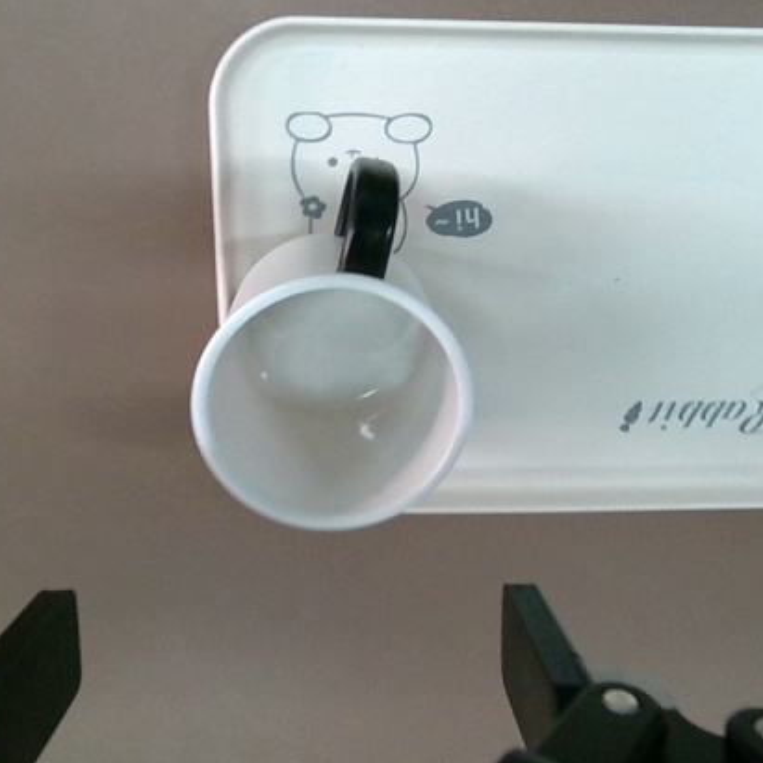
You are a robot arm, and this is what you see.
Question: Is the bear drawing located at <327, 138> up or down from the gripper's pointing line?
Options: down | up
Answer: up

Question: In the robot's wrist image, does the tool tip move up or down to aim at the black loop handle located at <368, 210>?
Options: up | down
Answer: up

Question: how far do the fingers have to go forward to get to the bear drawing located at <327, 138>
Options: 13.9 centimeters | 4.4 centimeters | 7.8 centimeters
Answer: 13.9 centimeters

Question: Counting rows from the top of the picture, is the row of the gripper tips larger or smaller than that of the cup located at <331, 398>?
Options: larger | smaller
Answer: larger

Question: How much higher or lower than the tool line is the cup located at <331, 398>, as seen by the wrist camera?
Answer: Up 1.8 centimeters

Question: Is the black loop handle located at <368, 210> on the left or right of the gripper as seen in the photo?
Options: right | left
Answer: right

